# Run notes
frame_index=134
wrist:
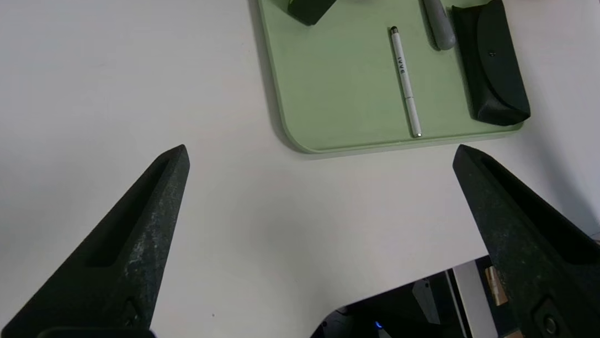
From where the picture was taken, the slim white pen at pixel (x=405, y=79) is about 16 inches away.
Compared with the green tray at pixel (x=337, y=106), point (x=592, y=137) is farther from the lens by 9 inches.
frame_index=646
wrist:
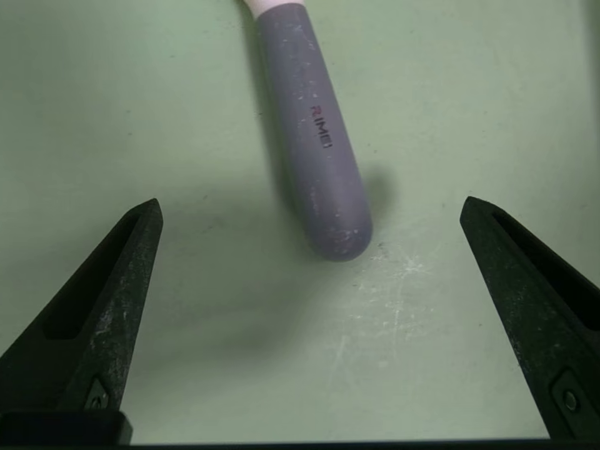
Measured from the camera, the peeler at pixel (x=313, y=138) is 5 inches away.
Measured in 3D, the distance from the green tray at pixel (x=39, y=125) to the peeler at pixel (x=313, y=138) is 4 inches.
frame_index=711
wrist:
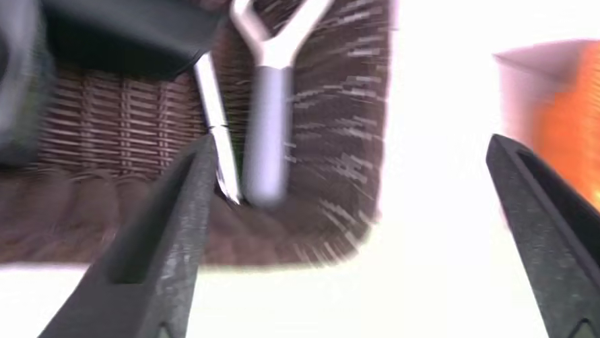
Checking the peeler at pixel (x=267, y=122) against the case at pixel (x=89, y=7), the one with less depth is the case.
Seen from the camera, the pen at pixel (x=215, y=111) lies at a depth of 12 inches.
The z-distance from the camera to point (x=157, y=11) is 9 inches.
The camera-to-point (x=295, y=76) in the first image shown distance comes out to 14 inches.
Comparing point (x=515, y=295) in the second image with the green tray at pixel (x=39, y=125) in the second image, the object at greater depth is the green tray at pixel (x=39, y=125) in the second image.
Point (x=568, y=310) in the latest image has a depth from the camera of 3 inches.
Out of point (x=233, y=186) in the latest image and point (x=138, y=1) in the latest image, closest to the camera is point (x=138, y=1) in the latest image.
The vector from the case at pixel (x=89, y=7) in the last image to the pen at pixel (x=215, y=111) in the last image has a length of 4 inches.
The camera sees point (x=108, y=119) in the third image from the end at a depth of 11 inches.
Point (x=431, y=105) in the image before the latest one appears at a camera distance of 6 inches.
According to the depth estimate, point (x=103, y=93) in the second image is 5 inches from the camera.
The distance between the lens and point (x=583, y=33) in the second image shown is 6 inches.
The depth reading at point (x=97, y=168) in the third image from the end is 10 inches.
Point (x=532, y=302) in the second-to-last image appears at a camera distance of 4 inches.
